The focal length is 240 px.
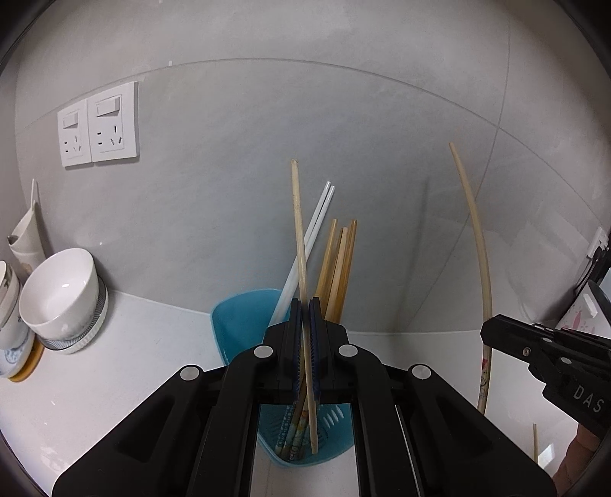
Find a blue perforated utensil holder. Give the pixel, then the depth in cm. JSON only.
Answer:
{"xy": [237, 325], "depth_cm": 22.7}

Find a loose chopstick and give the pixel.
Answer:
[535,444]

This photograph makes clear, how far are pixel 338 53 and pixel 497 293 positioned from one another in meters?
0.425

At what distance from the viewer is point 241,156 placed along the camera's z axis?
0.204 metres

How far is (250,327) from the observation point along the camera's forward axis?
0.768ft

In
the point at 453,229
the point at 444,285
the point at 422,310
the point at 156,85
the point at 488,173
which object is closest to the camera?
the point at 156,85

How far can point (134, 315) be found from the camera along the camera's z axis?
0.998ft

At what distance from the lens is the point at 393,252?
0.262 m

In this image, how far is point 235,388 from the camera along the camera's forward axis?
0.060 metres

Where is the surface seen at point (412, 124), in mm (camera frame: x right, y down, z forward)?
(101, -117, 178)

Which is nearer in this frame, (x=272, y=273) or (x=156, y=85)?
(x=156, y=85)

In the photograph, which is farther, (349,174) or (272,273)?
(272,273)

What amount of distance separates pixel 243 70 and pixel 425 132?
6.95 inches

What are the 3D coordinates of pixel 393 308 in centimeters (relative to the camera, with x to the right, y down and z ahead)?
(13.2, 8.3, 31.8)

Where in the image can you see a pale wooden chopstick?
(299,229)

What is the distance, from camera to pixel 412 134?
0.184m

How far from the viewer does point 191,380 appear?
6.3 cm

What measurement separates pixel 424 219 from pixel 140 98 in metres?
0.334

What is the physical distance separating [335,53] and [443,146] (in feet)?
0.439

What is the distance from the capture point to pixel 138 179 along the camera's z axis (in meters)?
0.214
